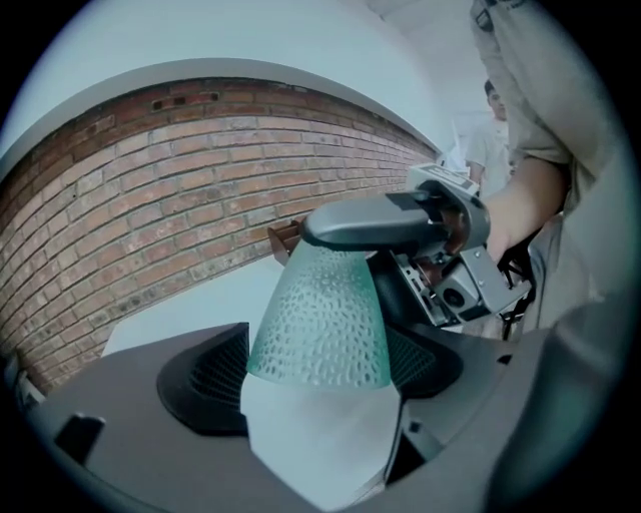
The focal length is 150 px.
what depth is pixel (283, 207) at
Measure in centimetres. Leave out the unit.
57.9
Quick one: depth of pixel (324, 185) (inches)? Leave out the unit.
26.5
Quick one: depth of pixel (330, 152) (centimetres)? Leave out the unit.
64.9
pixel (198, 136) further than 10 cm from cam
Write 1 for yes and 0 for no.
1
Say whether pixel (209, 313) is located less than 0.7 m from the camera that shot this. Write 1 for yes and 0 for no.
1
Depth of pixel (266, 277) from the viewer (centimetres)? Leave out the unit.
43.7
